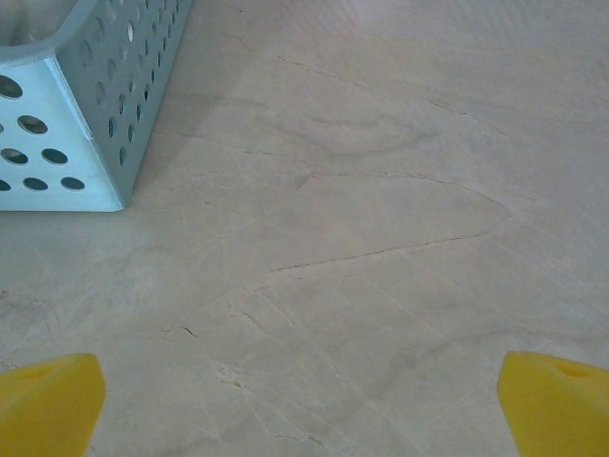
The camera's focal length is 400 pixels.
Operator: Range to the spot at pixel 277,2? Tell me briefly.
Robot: Looks like 30.2 cm.
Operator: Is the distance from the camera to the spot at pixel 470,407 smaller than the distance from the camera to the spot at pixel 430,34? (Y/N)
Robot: Y
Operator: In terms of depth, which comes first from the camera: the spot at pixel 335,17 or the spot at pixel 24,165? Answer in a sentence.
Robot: The spot at pixel 24,165 sits closer.
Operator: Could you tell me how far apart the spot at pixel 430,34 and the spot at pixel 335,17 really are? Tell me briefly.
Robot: About 7.0 cm, straight-line.
